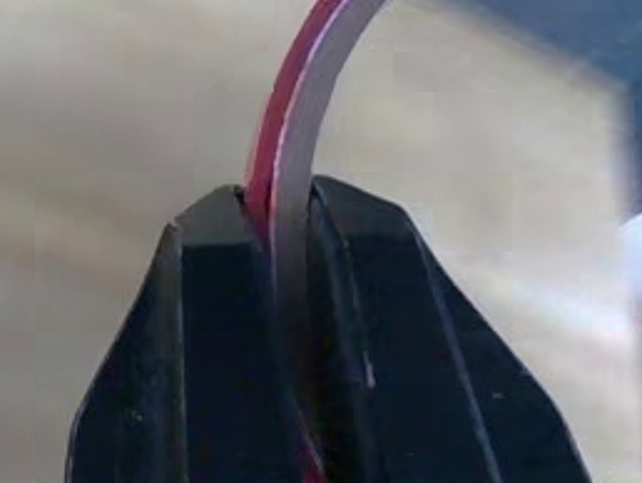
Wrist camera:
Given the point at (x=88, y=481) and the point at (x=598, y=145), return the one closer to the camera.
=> the point at (x=88, y=481)
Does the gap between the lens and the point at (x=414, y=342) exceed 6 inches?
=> no
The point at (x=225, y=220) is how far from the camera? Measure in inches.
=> approximately 3.4 inches
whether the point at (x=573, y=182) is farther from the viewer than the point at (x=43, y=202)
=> yes
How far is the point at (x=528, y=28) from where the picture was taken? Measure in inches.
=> approximately 13.4 inches
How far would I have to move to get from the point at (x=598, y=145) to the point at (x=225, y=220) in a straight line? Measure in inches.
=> approximately 11.7 inches
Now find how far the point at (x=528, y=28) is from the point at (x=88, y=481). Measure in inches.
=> approximately 11.8 inches
